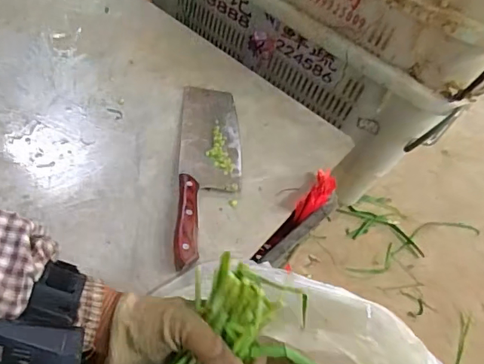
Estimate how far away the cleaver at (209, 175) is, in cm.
57.0
